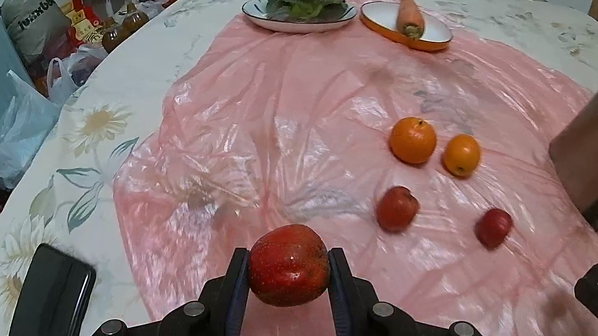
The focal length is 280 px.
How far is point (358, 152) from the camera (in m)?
0.24
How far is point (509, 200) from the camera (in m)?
0.21
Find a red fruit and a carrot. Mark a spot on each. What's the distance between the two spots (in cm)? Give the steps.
Red fruit: at (288, 260), depth ~ 9.9 cm
Carrot: at (409, 22), depth ~ 34.6 cm
Offset in the image plane ~ 33.5 cm
Depth offset = 34.6 - 9.9 = 24.7 cm
Straight-line distance = sqrt(offset in the image plane**2 + depth offset**2) = sqrt(33.5**2 + 24.7**2) = 41.6 cm
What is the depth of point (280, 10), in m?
0.40
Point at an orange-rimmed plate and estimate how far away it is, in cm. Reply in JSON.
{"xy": [376, 14], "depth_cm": 40.6}
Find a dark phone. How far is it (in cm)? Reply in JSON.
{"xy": [58, 283], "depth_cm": 16.6}
